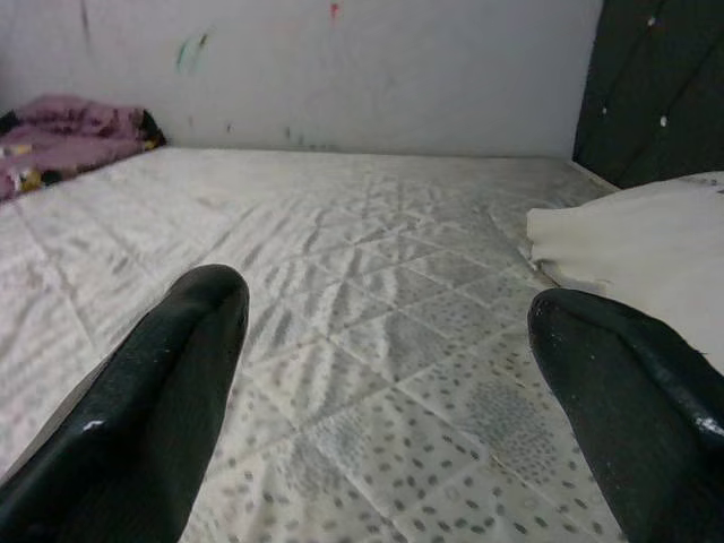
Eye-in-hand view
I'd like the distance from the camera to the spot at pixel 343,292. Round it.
56 cm

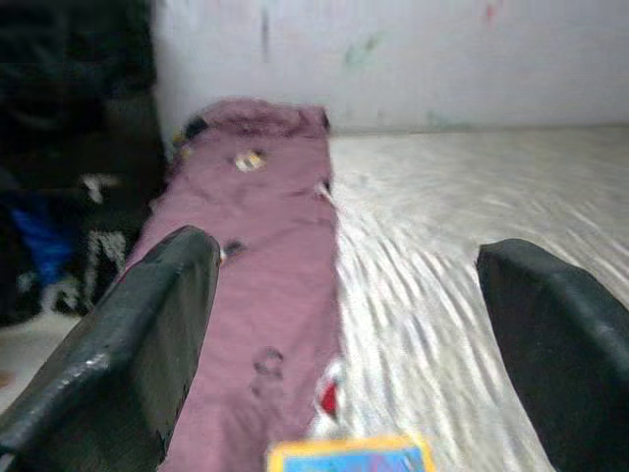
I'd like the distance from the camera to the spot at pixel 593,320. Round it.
6 cm

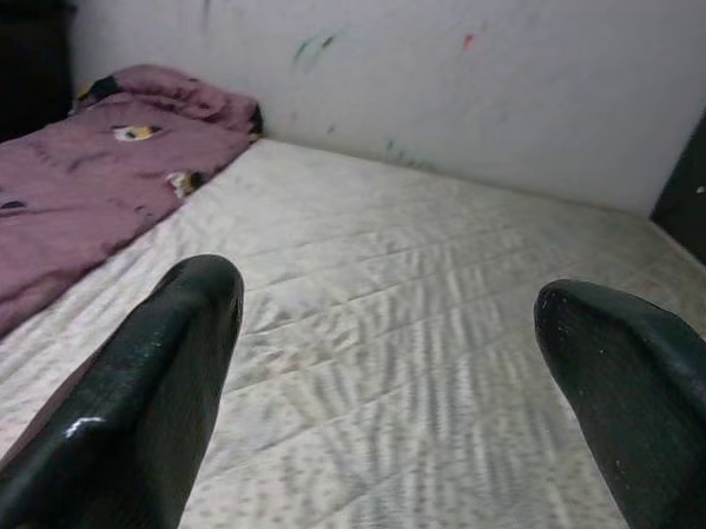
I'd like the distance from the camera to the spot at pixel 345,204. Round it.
112 cm

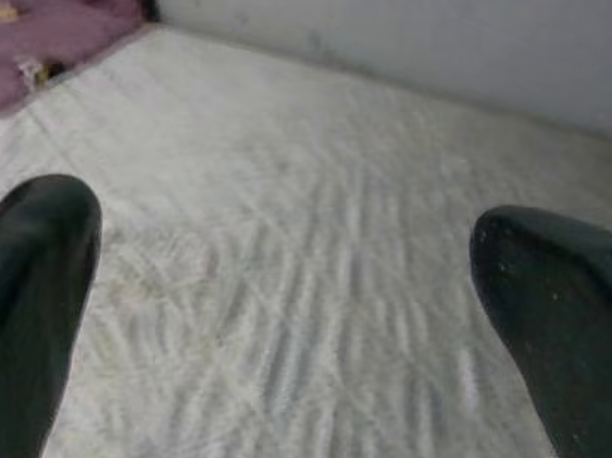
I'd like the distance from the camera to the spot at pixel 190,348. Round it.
59 cm

